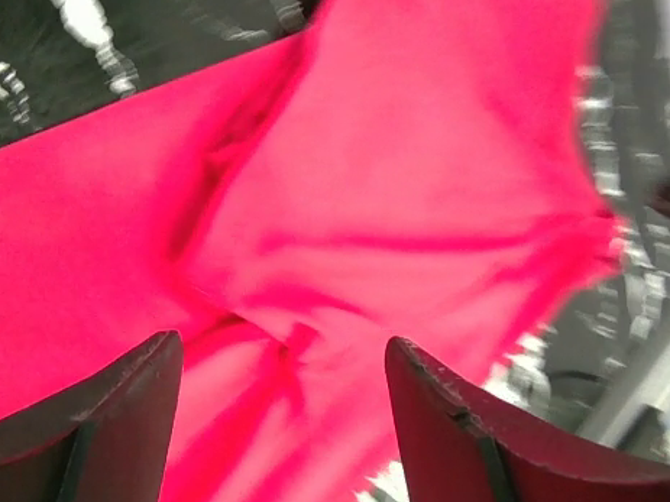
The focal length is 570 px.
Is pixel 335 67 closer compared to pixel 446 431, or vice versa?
pixel 446 431

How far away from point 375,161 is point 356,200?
0.78 inches

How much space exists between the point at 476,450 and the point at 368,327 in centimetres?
17.8

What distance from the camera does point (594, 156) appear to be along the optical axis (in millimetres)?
382

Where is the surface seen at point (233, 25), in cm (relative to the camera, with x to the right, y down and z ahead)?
(-4.0, -8.7, 22.0)

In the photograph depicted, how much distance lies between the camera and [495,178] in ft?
0.988

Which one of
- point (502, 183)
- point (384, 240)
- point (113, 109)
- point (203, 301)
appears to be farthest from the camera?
point (502, 183)

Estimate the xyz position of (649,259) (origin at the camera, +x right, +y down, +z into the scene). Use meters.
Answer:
(0.234, 0.007, 0.440)

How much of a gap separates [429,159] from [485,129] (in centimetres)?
4.3

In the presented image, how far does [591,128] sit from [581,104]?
0.061 ft

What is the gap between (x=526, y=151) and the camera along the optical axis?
0.314 meters

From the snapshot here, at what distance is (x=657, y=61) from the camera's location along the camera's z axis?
421mm

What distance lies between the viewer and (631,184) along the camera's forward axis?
41.4 cm

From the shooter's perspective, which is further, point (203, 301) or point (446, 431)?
point (203, 301)

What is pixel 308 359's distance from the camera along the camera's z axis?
0.230m

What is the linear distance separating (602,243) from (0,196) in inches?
13.08

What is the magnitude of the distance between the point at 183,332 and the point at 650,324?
0.387 metres

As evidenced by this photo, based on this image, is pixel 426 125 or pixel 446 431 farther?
pixel 426 125

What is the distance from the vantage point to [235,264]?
20.6 cm

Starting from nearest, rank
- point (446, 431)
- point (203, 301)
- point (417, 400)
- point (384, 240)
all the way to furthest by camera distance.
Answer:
1. point (446, 431)
2. point (417, 400)
3. point (203, 301)
4. point (384, 240)

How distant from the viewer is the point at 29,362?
17.7cm

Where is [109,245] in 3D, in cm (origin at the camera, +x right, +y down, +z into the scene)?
(-8.0, -0.2, 19.3)

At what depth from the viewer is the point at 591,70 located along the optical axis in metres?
0.372
